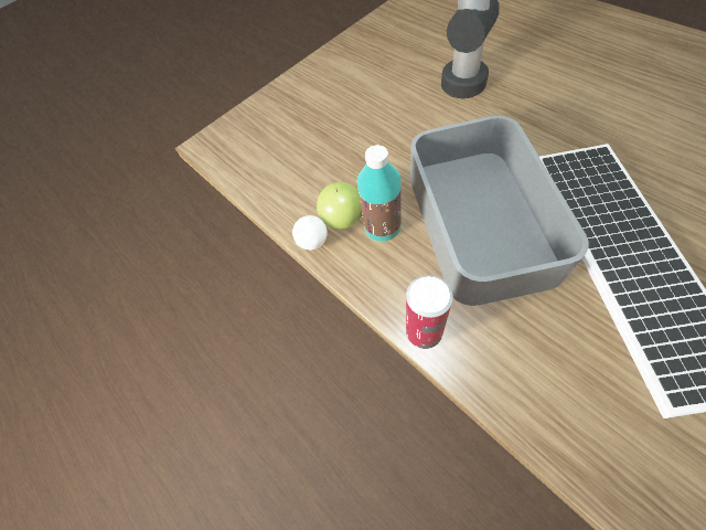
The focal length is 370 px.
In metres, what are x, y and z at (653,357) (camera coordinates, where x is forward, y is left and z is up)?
(0.476, -0.384, -0.118)

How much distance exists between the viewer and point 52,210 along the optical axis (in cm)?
193.0

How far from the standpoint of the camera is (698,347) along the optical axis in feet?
1.559

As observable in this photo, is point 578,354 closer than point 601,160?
Yes

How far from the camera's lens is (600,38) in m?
0.812

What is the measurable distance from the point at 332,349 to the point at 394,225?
2.931 ft

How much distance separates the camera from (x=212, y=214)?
70.27 inches

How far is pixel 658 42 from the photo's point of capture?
2.568 feet

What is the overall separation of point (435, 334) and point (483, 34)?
536mm

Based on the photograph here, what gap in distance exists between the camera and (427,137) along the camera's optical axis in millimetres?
631

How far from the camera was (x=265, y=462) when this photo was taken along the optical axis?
1.238 meters

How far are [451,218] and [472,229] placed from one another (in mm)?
40

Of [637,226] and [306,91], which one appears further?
[306,91]

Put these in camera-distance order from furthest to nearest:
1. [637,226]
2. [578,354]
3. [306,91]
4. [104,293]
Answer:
[104,293] → [306,91] → [637,226] → [578,354]

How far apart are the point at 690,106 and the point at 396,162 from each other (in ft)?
1.805

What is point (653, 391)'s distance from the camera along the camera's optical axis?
1.523 ft

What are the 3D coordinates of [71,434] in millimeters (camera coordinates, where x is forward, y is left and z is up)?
(1360, 1029, -618)
